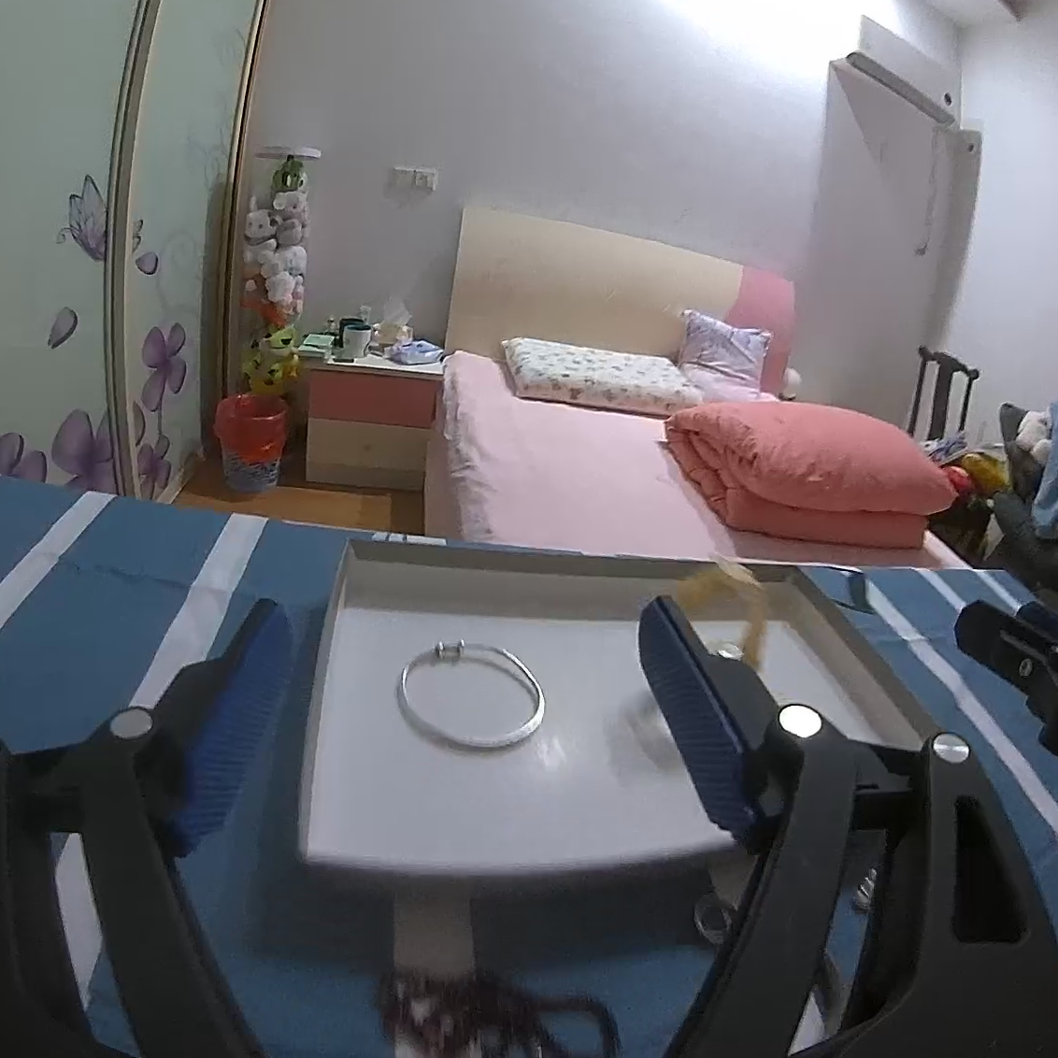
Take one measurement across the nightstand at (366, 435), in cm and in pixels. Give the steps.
True size ≈ 46.4 cm
Edges: (361, 486), (375, 356)
Size in the image = √((375 − 361)² + (486 − 356)²) = 131 px
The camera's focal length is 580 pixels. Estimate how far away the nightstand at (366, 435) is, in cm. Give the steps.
Distance = focal length × true size ÷ size in the image = 580 × 46.4 ÷ 131 = 205.4 cm
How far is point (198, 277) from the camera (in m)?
1.754
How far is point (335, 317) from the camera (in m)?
2.133
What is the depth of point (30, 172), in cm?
76.0
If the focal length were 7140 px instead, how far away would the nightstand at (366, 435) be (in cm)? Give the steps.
Distance = focal length × true size ÷ size in the image = 7140 × 46.4 ÷ 131 = 2529.0 cm
